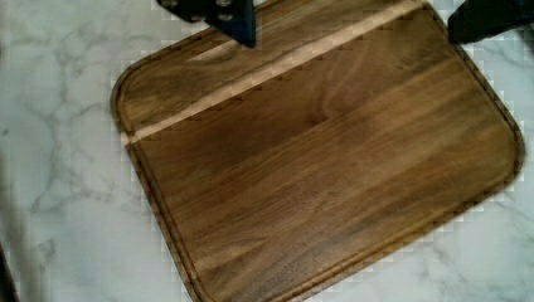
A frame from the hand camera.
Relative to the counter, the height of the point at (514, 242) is 0 cm.
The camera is 42 cm above the counter.
